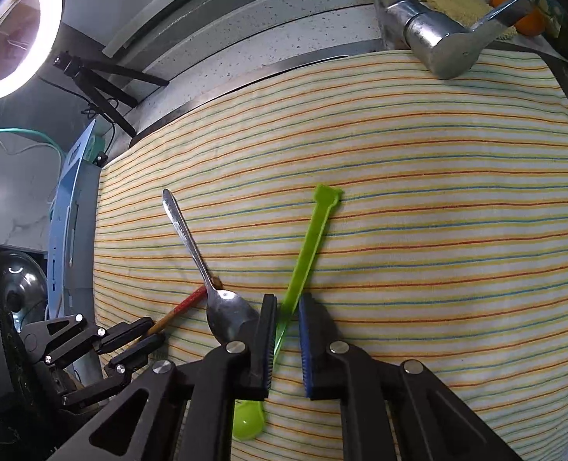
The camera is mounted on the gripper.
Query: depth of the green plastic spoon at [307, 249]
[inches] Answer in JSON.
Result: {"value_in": 4.9}
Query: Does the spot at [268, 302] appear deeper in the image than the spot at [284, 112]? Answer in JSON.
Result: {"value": false}
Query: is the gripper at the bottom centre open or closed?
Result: It's slightly open, with a narrow gap between the jaws.
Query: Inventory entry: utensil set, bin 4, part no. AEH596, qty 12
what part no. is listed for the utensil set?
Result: AEH596
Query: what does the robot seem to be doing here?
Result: It seems to be picking up or sorting utensils.
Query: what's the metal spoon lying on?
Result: a striped cloth
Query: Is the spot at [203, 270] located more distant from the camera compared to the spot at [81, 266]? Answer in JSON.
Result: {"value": false}
